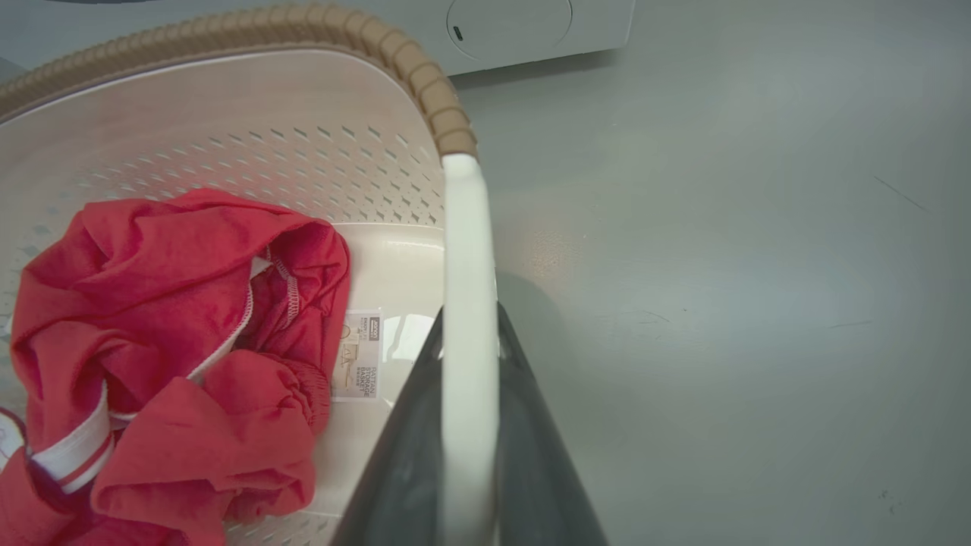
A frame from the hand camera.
the label length (inches): 2.0
true width of the label (inches): 1.0
